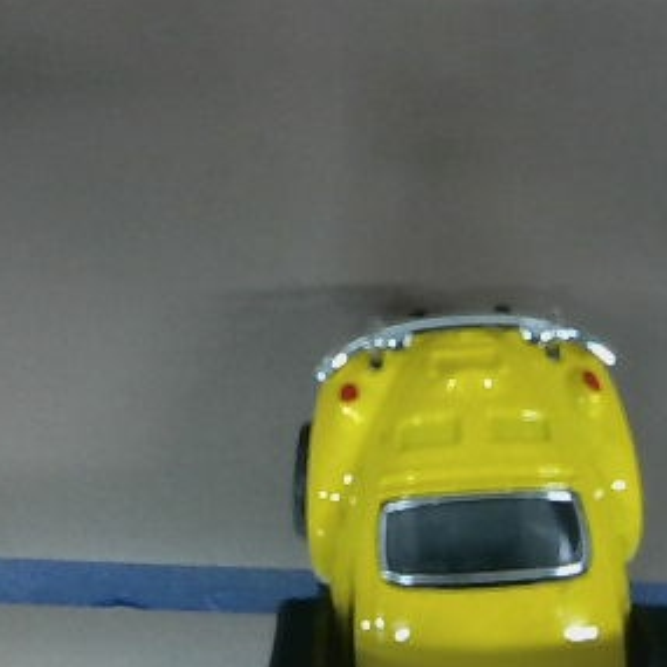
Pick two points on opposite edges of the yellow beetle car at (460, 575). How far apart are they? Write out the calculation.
Real size ≈ 4.0 cm
Edges: (319, 575), (626, 575)
Size in pixels = 626 − 319 = 307 px
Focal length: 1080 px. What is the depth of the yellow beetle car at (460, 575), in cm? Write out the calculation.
Distance from the camera = focal length × real size ÷ size in pixels = 1080 × 4.0 ÷ 307 = 14.1 cm
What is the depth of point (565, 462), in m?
0.14
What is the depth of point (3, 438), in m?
0.19
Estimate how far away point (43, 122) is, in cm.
16.4
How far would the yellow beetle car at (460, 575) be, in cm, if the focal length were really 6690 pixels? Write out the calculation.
Distance from the camera = focal length × real size ÷ size in pixels = 6690 × 4.0 ÷ 307 = 87.2 cm
